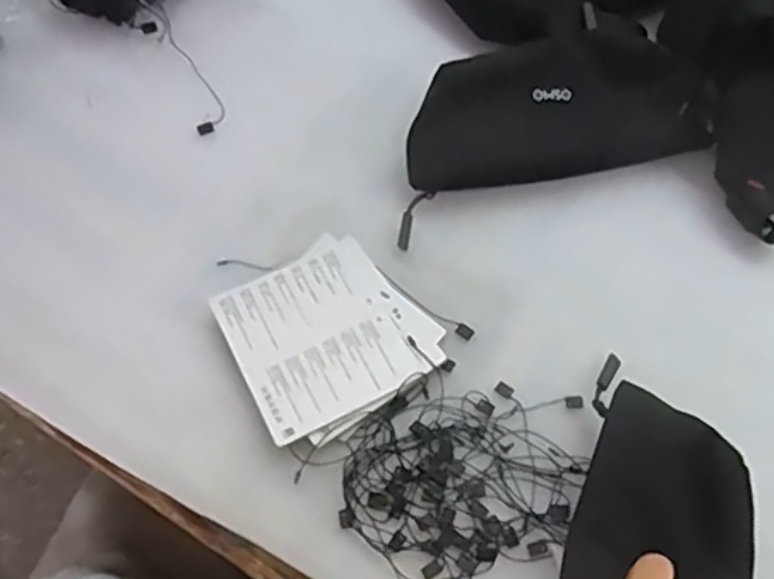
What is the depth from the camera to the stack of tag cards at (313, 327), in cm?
46.0
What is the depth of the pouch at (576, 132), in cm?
51.7
